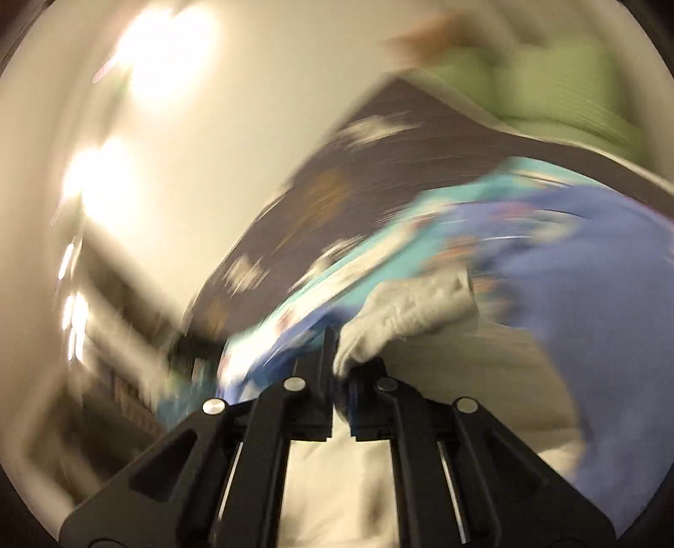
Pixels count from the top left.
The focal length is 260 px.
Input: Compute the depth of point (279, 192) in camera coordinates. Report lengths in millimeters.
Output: 1196 millimeters
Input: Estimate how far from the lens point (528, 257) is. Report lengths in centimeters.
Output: 25 centimeters
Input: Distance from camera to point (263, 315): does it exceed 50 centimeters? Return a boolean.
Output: true
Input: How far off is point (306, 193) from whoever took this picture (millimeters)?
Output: 1112 millimeters
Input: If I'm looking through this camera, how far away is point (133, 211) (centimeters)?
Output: 140 centimeters
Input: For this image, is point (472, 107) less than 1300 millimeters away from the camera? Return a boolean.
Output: true
